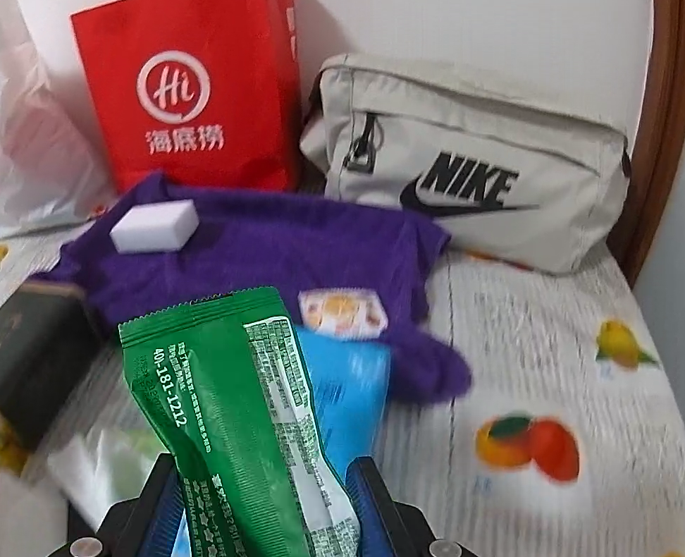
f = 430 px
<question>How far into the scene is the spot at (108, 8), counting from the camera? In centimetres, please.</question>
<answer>35.8</answer>
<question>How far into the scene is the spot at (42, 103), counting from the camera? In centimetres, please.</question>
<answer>41.5</answer>
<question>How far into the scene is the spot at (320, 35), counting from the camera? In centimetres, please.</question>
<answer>48.9</answer>
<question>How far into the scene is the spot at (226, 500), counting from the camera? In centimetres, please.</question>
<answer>9.4</answer>
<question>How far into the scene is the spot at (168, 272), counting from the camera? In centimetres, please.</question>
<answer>39.1</answer>
